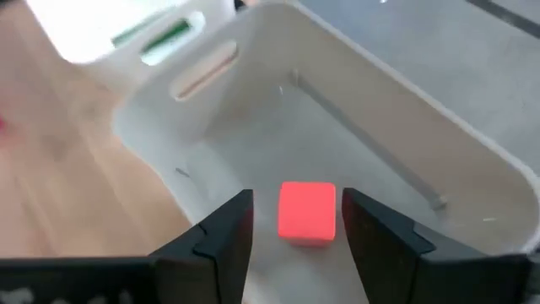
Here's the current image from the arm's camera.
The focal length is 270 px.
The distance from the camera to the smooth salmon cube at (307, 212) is 144 millimetres.
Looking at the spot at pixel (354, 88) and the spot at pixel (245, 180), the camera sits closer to the spot at pixel (354, 88).
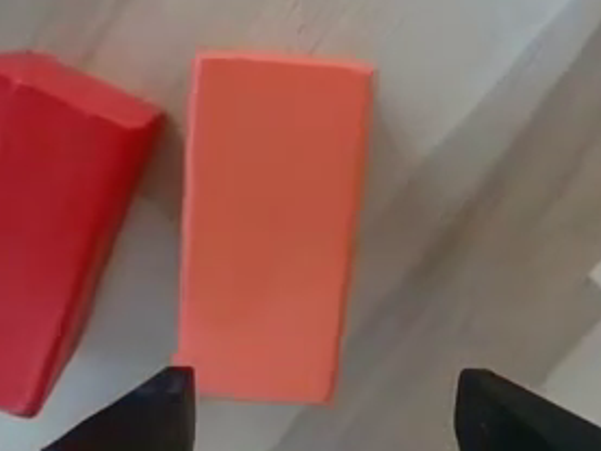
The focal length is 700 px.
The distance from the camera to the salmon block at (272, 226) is 117 millimetres.
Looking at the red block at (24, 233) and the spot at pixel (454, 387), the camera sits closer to the red block at (24, 233).
